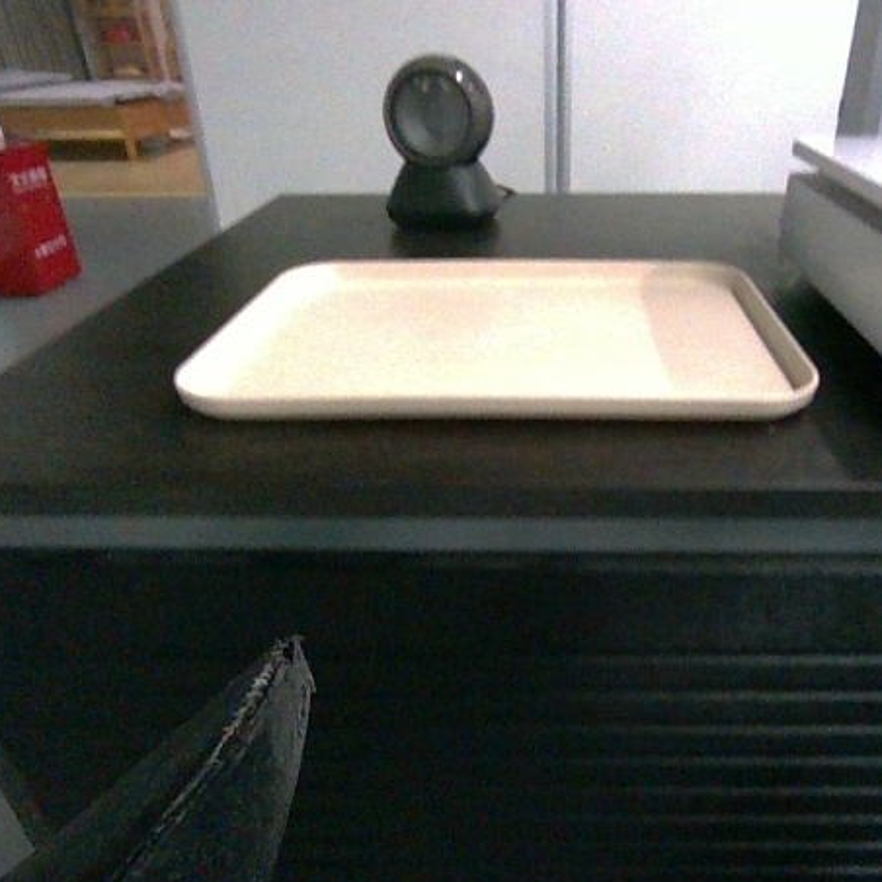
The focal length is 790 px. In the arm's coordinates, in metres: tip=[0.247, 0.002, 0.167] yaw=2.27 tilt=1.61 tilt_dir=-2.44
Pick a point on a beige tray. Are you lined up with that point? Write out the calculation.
Beige tray: at (580, 340)
Where the gripper would land if it went straight down: below the image
Offset right in the image ~ 0.007 m
Offset up in the image ~ 0.352 m
Image right, in the arm's axes = (cos(yaw), sin(yaw)) = (cos(2.27), sin(2.27)) = (-0.644, 0.765)
Image up, in the arm's axes = (-sin(yaw), cos(yaw)) = (-0.765, -0.644)
Move = offset right * image right + offset up * image up = 0.007 * (-0.644, 0.765) + 0.352 * (-0.765, -0.644) = (-0.274, -0.221) m
Target = tip + move = (0.247, 0.002) + (-0.274, -0.221) = (-0.027, -0.219) m
Distance to move = sqrt((-0.274)**2 + (-0.221)**2) = 0.352 m
Lined up (within 0.02 m)? 0.352 >= 0.02, so no
